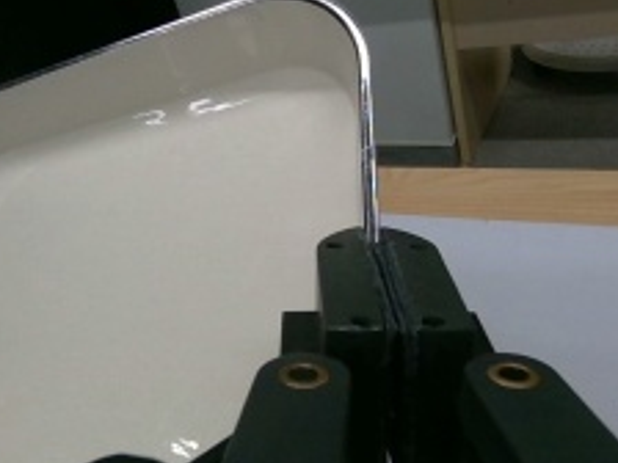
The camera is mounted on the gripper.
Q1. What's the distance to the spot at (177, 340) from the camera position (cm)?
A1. 14.0 cm

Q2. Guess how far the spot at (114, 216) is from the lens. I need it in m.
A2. 0.169 m

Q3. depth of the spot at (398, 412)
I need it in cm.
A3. 7.1 cm

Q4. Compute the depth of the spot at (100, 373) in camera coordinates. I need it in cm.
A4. 15.0 cm

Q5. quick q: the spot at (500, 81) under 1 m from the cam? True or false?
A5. false

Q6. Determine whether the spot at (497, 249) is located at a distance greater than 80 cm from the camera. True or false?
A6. false

